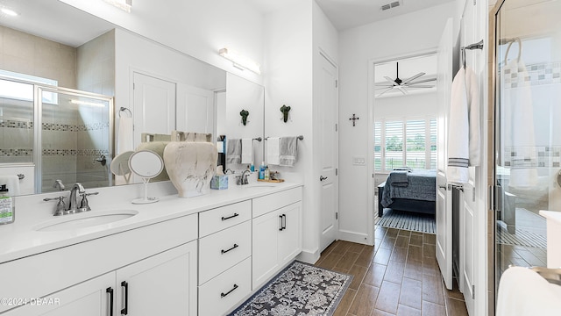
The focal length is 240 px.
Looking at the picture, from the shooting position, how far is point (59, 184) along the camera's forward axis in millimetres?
1287

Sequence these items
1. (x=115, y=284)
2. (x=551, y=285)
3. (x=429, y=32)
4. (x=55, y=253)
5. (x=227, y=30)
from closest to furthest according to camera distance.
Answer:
(x=551, y=285)
(x=55, y=253)
(x=115, y=284)
(x=227, y=30)
(x=429, y=32)

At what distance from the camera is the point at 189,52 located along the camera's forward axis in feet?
6.70

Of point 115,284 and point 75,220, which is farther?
point 75,220

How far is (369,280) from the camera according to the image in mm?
2252

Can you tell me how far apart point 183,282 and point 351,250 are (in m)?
2.19

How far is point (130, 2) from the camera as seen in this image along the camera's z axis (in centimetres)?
159

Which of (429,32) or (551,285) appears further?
(429,32)

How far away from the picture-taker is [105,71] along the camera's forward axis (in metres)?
1.46

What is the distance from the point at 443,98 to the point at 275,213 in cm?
186

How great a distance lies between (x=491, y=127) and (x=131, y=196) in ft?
7.16

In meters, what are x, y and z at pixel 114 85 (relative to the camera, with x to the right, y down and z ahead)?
(-1.03, -0.45, 1.50)

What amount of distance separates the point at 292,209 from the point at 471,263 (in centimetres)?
145

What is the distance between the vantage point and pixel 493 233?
4.15 ft

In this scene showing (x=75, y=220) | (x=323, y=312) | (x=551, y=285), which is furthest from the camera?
(x=323, y=312)

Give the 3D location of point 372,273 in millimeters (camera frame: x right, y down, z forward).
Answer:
(909, 1133, 2389)

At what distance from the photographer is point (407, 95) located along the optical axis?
6820 mm

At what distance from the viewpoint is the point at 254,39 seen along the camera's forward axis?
2807 mm

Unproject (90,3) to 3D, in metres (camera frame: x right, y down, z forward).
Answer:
(-1.11, -0.90, 1.42)

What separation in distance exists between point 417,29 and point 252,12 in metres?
1.97

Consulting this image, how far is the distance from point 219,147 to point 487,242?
2.06 metres

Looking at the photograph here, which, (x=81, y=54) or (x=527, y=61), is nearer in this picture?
(x=527, y=61)

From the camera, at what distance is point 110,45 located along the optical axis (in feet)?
4.91
